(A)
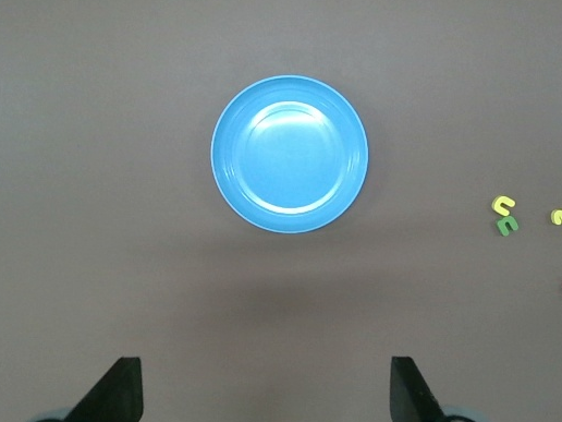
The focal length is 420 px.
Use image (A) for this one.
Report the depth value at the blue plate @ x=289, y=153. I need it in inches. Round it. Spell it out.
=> twenty-one inches
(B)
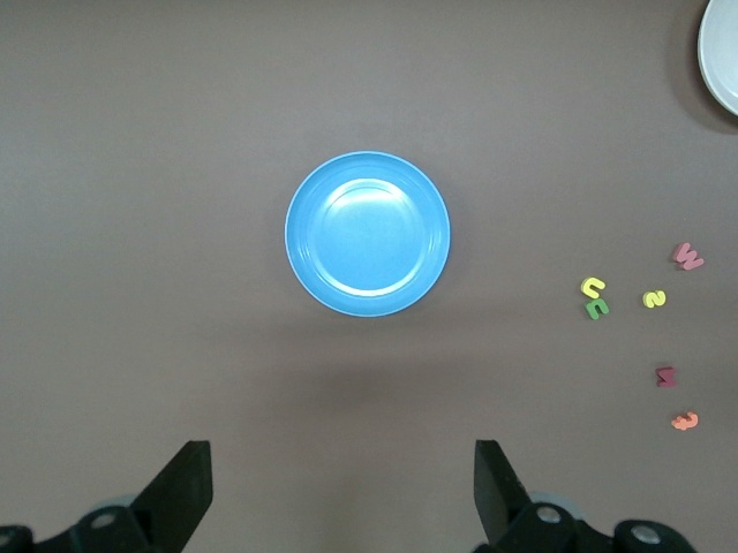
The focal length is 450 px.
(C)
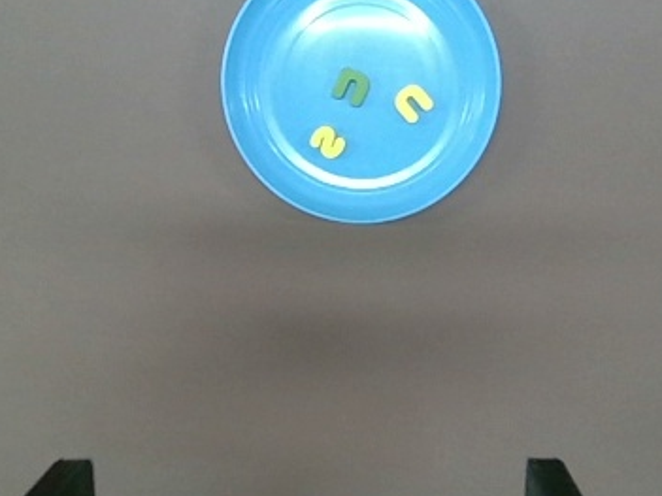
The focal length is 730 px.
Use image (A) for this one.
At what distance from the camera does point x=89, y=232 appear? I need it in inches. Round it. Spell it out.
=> twenty-three inches
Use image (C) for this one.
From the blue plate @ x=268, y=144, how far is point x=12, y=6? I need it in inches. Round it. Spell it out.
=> eight inches
